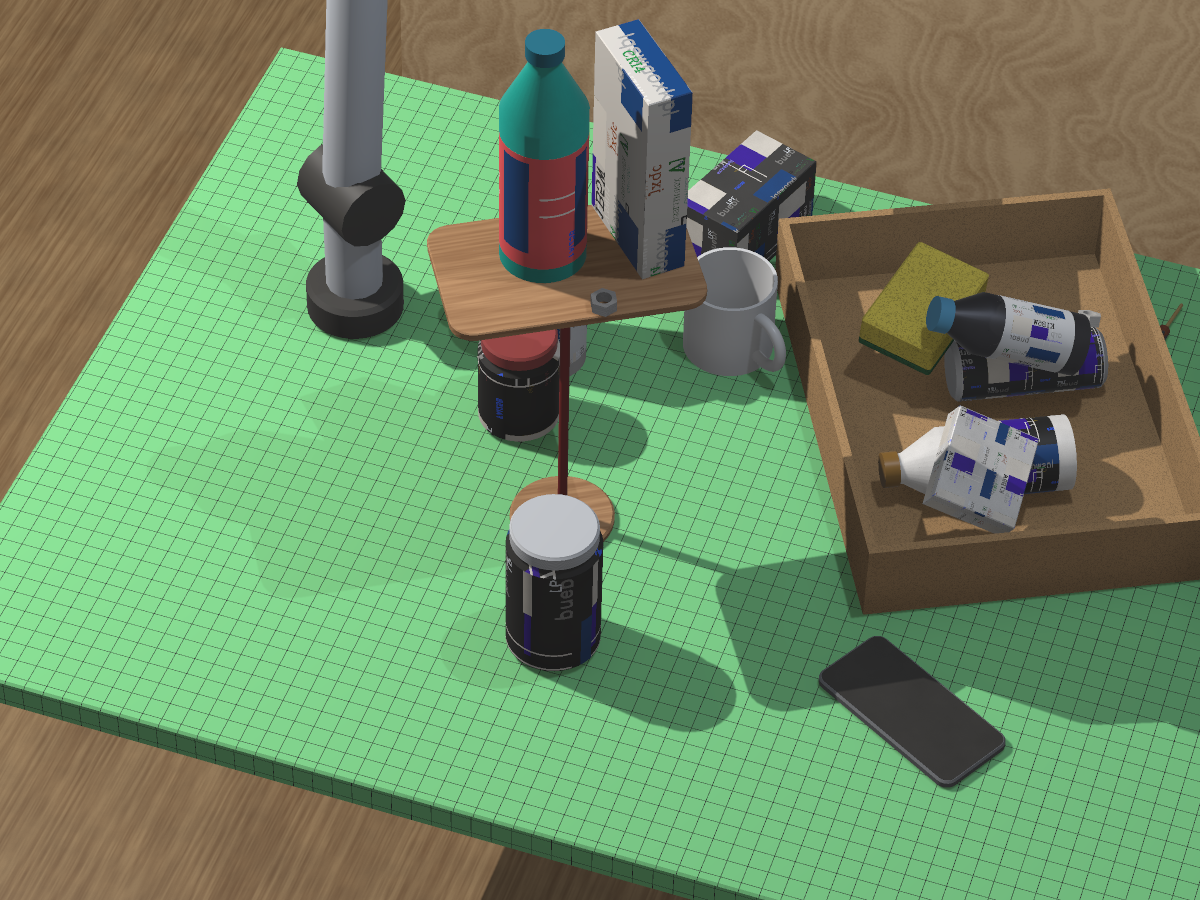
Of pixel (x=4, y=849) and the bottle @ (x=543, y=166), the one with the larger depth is pixel (x=4, y=849).
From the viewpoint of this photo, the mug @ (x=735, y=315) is 3.3 metres away.
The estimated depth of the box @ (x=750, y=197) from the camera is 3.4 metres.
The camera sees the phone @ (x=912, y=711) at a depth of 3.1 metres.
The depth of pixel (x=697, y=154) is 3.5 metres.
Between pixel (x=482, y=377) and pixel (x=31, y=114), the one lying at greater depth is pixel (x=31, y=114).
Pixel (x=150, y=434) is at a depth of 3.3 metres.
